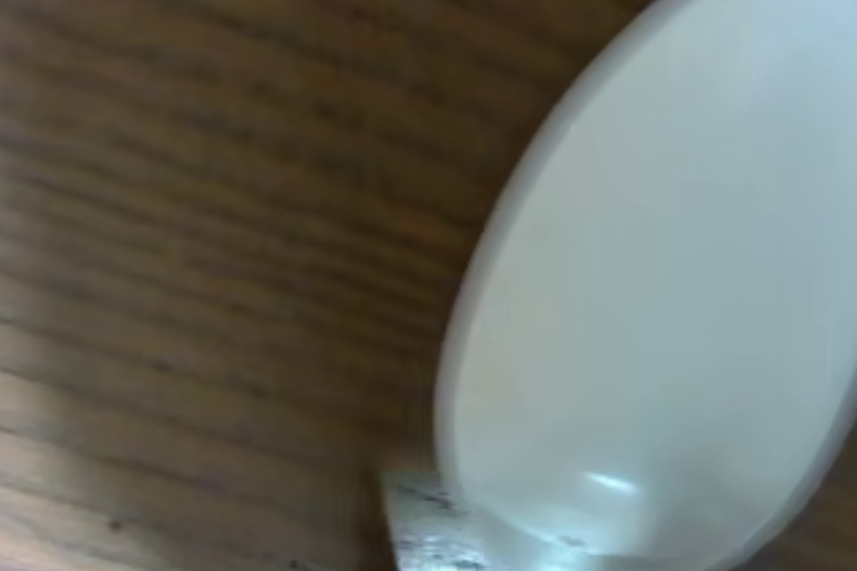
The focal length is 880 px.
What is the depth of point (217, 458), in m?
0.088
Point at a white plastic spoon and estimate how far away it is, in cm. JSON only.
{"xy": [685, 280], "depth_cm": 8.0}
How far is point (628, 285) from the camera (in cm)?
8.0
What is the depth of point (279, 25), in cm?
7.3
